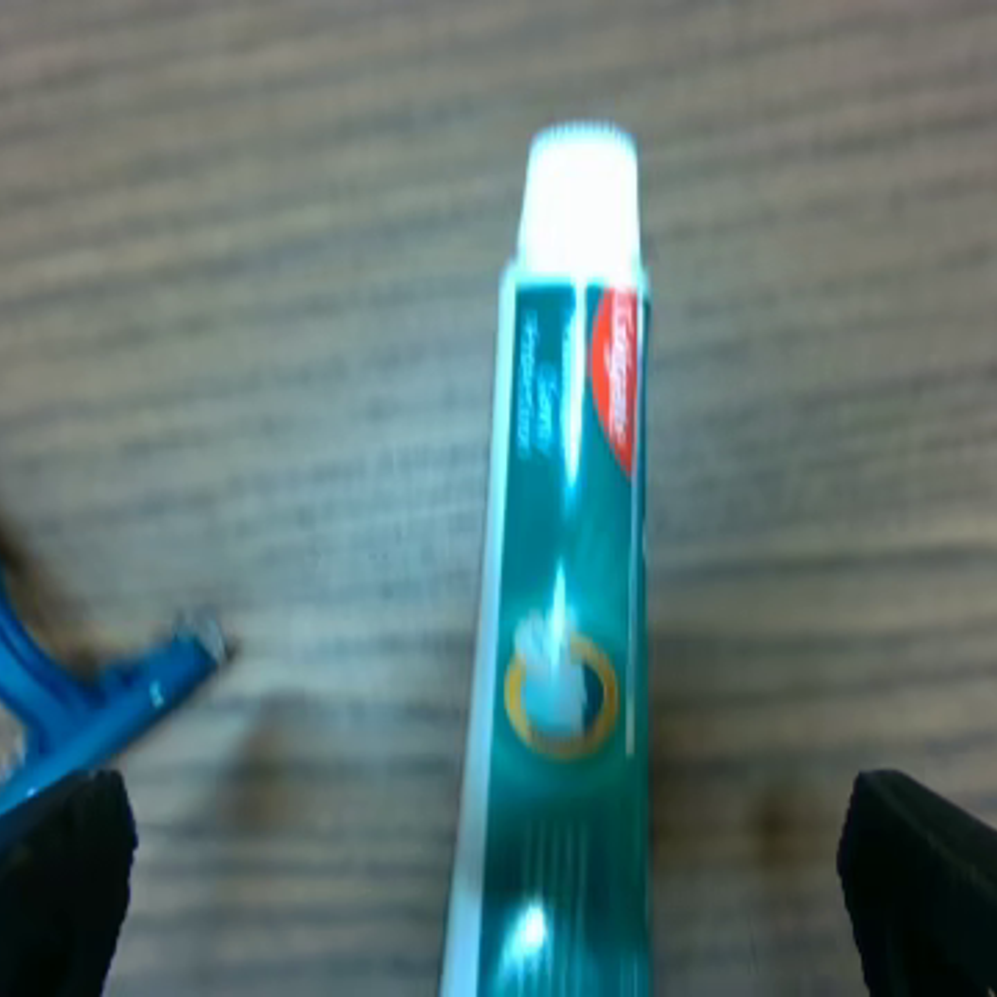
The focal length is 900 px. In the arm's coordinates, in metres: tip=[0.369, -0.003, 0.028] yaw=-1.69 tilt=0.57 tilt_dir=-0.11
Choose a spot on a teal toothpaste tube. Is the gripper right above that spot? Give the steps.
Teal toothpaste tube: pixel (546, 926)
Spot straight below the gripper: (472, 806)
Gap right in the picture ≈ 0.009 m
Gap up in the picture ≈ -0.013 m
Picture right, in the arm's axes = (cos(yaw), sin(yaw)) = (cos(-1.69), sin(-1.69)) = (-0.119, -0.993)
Picture up, in the arm's axes = (-sin(yaw), cos(yaw)) = (0.993, -0.119)
Move = gap right × picture right + gap up × picture up = 0.009 × (-0.119, -0.993) + (-0.013) × (0.993, -0.119) = (-0.014, -0.007) m
New position = tip + move = (0.369, -0.003) + (-0.014, -0.007) = (0.355, -0.010) m
Distance to move = √((-0.014)² + (-0.007)²) = 0.016 m
Lined up (within 0.02 m)? 0.016 < 0.02, so yes
